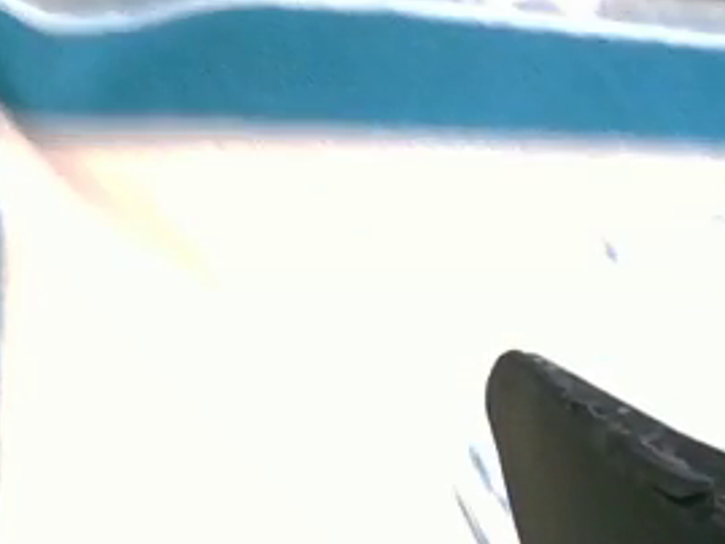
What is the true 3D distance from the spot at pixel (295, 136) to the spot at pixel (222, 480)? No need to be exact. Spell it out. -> twelve centimetres
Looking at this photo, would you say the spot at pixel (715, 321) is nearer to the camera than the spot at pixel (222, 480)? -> no
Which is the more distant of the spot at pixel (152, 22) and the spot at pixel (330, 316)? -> the spot at pixel (330, 316)
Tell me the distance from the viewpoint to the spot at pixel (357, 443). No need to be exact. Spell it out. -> thirty-eight centimetres
